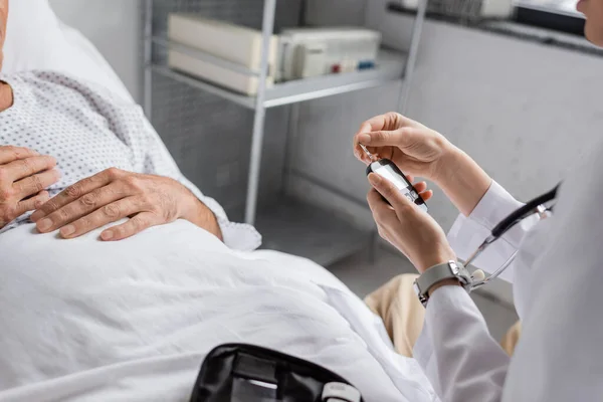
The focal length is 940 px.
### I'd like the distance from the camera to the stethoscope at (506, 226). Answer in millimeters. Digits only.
1097

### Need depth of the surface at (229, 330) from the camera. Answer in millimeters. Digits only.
1138

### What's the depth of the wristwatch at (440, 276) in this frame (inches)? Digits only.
41.3

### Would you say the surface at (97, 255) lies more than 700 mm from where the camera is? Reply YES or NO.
YES

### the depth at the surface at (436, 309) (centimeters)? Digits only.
104.5

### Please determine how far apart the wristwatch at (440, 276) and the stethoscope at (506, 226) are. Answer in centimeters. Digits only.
11.1

